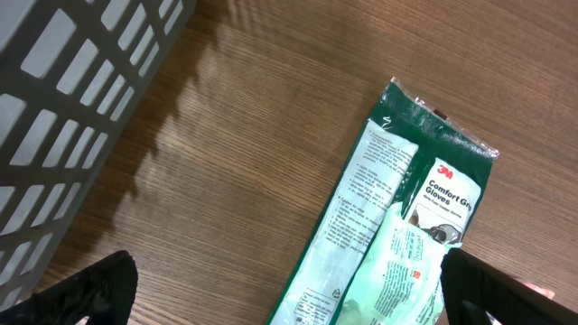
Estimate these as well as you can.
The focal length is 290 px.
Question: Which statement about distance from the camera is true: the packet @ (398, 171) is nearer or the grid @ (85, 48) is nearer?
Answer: the grid is nearer

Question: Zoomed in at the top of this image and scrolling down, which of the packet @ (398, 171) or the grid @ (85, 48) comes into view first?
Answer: the grid

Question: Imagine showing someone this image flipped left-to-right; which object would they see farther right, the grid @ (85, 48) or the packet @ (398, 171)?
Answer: the grid

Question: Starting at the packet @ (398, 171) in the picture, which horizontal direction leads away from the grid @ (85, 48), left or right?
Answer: right

